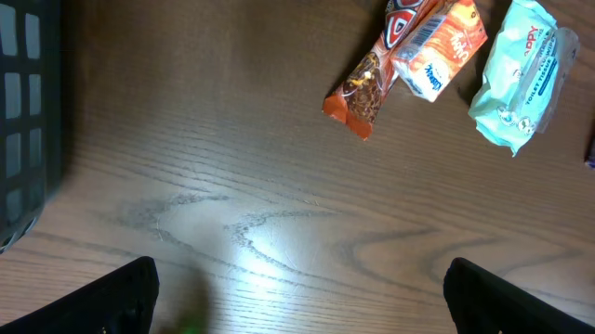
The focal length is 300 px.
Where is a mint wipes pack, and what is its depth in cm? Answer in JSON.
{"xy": [535, 47], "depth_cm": 24.9}
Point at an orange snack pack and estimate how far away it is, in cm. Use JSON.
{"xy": [439, 47], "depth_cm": 23.7}
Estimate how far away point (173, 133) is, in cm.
26.5
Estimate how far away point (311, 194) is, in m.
0.297
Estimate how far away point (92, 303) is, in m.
0.068
